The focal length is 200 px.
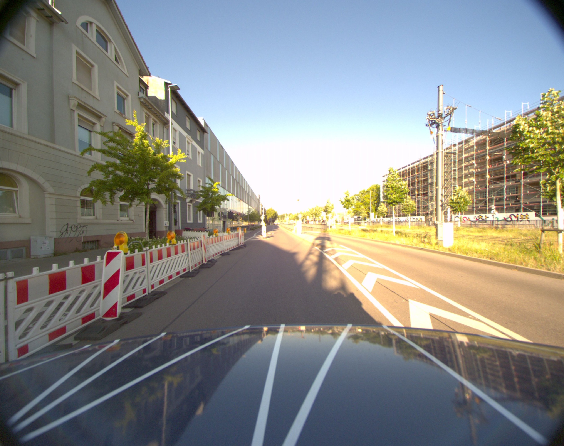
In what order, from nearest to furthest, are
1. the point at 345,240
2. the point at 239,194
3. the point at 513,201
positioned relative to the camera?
1. the point at 345,240
2. the point at 513,201
3. the point at 239,194

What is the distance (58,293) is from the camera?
102 inches

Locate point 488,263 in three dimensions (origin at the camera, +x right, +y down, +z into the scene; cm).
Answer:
(707, 130, 681)

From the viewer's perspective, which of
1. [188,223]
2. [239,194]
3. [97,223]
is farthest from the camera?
[239,194]

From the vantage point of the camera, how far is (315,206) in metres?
46.8

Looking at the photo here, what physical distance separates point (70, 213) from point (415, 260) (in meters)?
16.3

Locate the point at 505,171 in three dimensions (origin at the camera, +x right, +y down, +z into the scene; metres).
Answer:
(47.38, -11.49, 42.26)

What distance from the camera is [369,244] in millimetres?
13673

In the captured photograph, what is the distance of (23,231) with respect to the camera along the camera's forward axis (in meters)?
8.25

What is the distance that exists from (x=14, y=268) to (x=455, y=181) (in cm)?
7002

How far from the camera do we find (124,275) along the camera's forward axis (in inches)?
139

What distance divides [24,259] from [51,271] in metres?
2.88

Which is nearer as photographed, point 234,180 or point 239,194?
point 234,180

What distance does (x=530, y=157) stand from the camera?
24.7 ft

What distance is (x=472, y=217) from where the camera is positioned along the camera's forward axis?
42.7 m

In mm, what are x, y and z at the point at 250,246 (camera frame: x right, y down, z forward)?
(-2448, 1599, 14786)

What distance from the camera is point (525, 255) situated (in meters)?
7.39

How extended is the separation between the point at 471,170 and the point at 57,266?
219 ft

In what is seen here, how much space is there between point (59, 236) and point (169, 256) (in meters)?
8.76

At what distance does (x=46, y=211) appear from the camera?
29.5 ft

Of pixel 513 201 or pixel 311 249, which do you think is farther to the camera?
pixel 513 201

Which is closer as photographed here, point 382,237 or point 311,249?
point 311,249

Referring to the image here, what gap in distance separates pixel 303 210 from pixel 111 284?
6455cm
